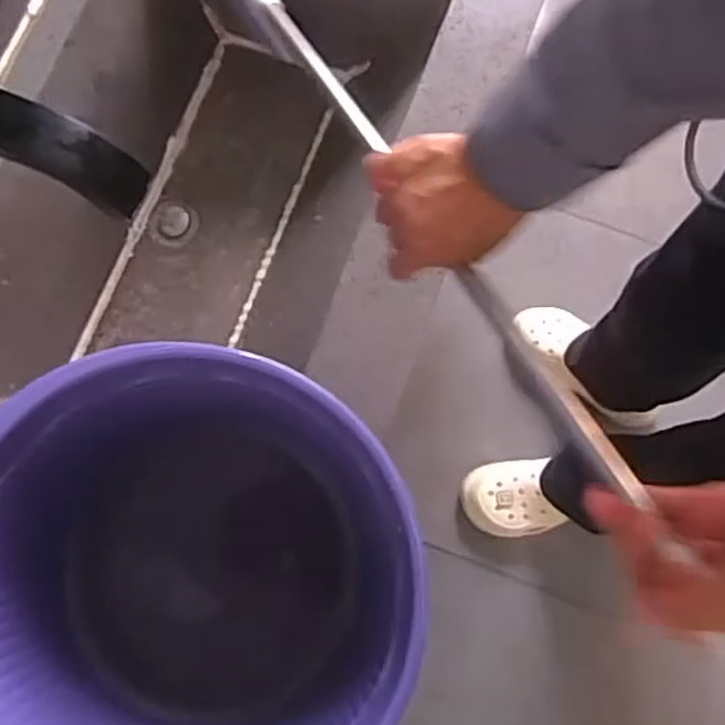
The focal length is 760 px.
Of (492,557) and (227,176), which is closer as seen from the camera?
(227,176)

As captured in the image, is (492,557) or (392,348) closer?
(392,348)

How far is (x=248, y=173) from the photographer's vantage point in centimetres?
84.6

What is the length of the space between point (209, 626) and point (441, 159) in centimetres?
34.3

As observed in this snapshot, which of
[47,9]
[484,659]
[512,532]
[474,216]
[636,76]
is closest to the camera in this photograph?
[636,76]

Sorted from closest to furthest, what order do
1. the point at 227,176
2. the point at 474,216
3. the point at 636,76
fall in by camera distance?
the point at 636,76
the point at 474,216
the point at 227,176

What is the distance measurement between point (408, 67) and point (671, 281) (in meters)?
0.357

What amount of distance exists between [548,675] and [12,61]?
1.243 meters

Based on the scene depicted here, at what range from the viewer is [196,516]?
0.544 meters

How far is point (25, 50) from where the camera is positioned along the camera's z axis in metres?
0.634

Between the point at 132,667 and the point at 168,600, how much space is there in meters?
0.049

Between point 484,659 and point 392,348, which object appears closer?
point 392,348

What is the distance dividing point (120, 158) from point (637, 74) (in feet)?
1.082

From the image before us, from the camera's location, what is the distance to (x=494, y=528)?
1.161 meters

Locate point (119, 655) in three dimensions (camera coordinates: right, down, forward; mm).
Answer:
(-153, 183, 474)

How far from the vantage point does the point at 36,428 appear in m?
0.383

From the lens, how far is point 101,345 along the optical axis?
780 mm

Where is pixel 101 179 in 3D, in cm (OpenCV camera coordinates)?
(-18.1, -12.7, 50.6)

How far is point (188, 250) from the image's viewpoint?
2.686ft

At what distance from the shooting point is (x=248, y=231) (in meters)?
0.834

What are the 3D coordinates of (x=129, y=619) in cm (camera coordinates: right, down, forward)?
(-15.2, 16.7, 49.2)

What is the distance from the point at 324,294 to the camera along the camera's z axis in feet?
2.523

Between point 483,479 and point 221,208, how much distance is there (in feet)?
1.907
